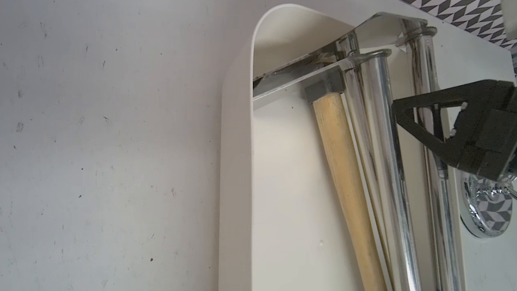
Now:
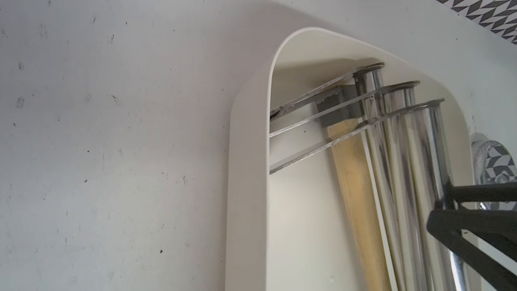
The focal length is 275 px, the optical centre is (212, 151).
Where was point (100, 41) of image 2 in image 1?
[92, 67]
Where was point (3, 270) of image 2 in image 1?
[5, 280]
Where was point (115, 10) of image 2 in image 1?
[105, 38]
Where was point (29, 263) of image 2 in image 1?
[29, 273]
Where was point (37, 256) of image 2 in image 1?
[36, 267]
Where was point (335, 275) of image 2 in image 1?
[322, 279]
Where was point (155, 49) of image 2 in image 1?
[143, 72]
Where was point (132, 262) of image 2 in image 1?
[124, 270]
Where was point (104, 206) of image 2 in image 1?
[97, 218]
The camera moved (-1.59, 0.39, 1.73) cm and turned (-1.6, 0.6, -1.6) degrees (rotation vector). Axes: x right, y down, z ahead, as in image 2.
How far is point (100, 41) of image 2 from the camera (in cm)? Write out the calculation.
In image 1: (92, 67)
Lens distortion: small, but non-square pixels can throw off triangulation
Depth by eye: about 21.8 cm
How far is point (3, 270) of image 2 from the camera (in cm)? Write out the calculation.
In image 1: (5, 280)
Lens distortion: small, but non-square pixels can throw off triangulation
Depth by eye: about 17.2 cm
